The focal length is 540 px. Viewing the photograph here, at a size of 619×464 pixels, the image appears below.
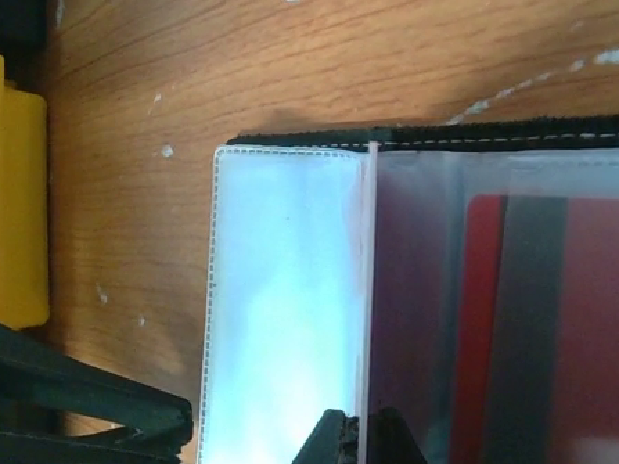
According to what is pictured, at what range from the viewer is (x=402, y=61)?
0.108 metres

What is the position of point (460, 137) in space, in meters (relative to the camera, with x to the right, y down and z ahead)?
(0.028, -0.017, 0.097)

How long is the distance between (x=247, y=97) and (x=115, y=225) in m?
0.088

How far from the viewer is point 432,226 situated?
0.099 meters

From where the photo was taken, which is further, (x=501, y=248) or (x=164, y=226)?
(x=164, y=226)

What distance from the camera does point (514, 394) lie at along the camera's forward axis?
0.089 metres

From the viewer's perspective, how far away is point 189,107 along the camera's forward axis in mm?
166

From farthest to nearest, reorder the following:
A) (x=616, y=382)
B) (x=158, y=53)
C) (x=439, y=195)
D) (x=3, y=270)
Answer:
1. (x=3, y=270)
2. (x=158, y=53)
3. (x=439, y=195)
4. (x=616, y=382)

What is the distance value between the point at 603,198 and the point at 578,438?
0.038 meters

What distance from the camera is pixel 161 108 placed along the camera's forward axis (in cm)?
17.9

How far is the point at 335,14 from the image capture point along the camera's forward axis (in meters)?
0.121

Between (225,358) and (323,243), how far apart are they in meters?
0.044

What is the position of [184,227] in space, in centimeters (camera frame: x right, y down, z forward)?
(-3.8, -0.1, 17.0)

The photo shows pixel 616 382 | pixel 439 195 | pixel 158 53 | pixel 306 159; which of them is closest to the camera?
pixel 616 382

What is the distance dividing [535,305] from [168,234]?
12.3 cm

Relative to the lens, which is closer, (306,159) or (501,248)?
(501,248)

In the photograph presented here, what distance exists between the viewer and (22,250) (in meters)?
0.236

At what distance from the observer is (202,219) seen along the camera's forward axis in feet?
0.532

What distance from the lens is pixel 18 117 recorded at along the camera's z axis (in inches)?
9.11

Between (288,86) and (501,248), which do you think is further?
(288,86)

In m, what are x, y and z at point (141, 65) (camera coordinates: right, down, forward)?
(-0.055, -0.055, 0.187)

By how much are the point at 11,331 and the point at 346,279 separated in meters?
0.099

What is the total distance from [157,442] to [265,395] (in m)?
0.047
